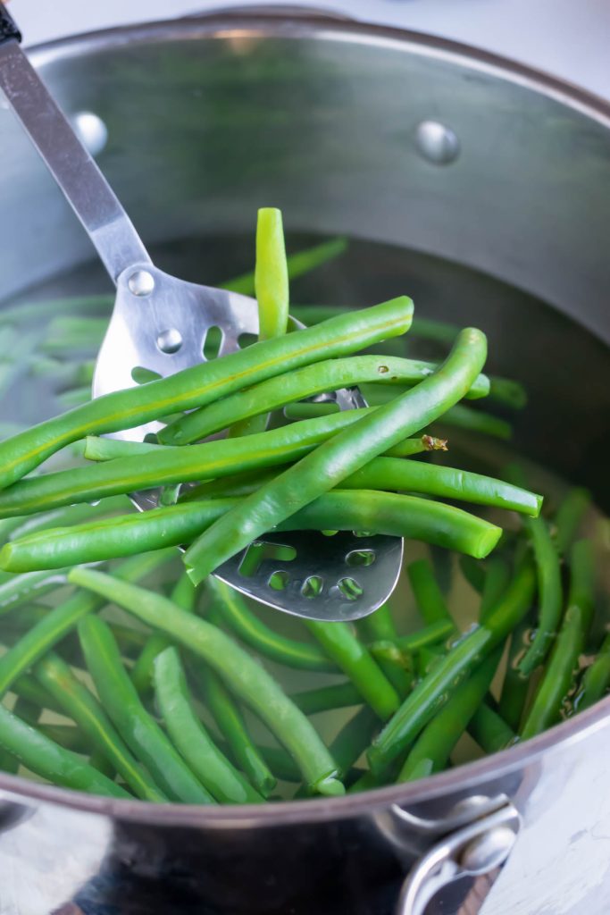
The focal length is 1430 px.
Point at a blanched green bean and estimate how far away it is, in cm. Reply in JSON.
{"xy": [228, 669], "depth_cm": 41.7}
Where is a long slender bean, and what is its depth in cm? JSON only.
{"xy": [337, 459], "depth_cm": 39.1}
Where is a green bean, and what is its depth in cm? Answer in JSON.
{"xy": [301, 389], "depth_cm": 41.6}
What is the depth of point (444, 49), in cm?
47.1
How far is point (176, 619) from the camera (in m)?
0.434
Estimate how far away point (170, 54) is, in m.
0.487
